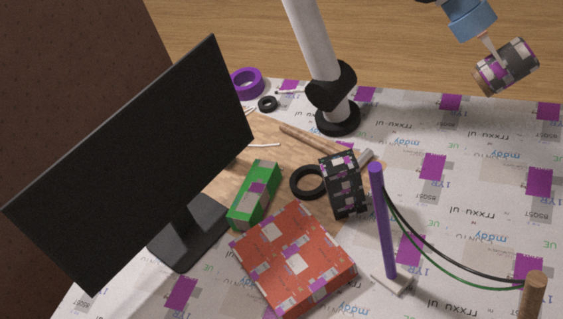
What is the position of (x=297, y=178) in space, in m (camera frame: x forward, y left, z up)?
(1.497, -0.043, -0.052)

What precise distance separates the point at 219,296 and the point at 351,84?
66.4 cm

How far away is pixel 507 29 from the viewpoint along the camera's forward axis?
2.69 m

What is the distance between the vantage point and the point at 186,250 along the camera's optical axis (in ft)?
4.68

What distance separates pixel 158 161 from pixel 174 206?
15.5cm

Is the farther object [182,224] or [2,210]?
[182,224]

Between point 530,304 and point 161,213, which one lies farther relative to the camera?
point 161,213

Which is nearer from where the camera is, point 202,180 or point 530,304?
point 530,304

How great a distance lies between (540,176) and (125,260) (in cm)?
103.8

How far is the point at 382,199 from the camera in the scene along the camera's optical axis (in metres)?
1.01

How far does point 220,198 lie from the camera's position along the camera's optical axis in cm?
153.1

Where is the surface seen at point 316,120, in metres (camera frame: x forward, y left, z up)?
(1.598, -0.102, 0.114)

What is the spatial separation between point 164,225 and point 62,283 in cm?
49.2

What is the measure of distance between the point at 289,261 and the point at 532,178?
24.92 inches

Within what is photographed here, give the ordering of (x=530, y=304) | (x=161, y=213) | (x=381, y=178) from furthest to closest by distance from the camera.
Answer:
(x=161, y=213) > (x=381, y=178) > (x=530, y=304)

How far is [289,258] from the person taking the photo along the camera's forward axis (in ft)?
4.23

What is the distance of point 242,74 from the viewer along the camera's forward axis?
181.3 centimetres

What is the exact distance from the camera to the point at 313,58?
4.646 ft

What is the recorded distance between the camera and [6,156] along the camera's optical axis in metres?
1.40

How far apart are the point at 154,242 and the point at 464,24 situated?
946 mm

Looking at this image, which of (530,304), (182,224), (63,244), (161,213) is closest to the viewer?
(530,304)

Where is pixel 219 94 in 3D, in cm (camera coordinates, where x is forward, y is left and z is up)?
(134.4, 15.3, 16.0)

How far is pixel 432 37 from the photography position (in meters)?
2.78
